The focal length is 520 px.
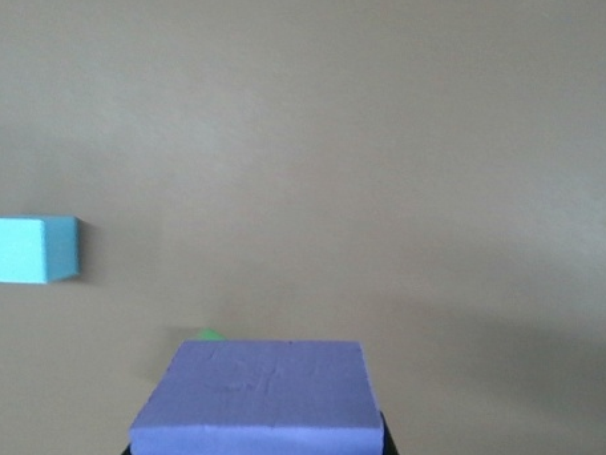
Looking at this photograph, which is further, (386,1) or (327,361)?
(386,1)

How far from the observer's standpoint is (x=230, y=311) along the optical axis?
1.703 feet

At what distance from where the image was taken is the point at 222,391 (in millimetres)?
126

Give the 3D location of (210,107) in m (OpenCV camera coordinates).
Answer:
(-0.090, -0.116, 0.506)

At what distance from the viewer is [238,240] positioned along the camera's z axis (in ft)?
1.685

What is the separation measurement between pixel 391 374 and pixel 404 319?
5.8cm

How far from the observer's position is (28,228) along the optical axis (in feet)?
1.526

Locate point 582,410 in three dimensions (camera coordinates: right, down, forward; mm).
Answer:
(279, 182, 502)

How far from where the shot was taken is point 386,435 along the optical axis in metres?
0.138

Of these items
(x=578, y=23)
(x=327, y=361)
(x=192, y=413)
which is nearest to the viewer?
(x=192, y=413)

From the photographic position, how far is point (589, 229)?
1.609 feet

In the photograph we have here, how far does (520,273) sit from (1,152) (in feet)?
1.742

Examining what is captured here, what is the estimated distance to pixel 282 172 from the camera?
0.506 m

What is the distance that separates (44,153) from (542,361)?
53.9 centimetres

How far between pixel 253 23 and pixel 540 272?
364 mm

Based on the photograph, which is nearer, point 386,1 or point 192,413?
point 192,413

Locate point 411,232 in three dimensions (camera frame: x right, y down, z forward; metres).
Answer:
(0.105, 0.005, 0.502)

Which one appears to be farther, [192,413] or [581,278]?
[581,278]

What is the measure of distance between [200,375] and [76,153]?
1.461 feet

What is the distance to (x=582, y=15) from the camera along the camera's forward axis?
479 millimetres

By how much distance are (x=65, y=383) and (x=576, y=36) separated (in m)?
0.610

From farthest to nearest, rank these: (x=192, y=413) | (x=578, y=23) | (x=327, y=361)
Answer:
1. (x=578, y=23)
2. (x=327, y=361)
3. (x=192, y=413)

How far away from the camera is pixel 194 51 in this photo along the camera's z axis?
0.504 meters
